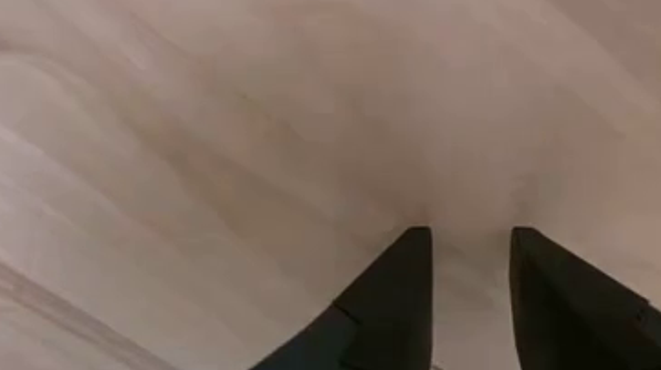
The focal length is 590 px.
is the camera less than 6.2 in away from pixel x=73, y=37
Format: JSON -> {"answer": true}
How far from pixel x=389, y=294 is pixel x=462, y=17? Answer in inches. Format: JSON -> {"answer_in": 2.0}
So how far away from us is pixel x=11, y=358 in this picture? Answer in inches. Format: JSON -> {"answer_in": 4.2}
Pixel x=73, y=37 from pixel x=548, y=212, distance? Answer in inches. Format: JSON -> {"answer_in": 3.3}
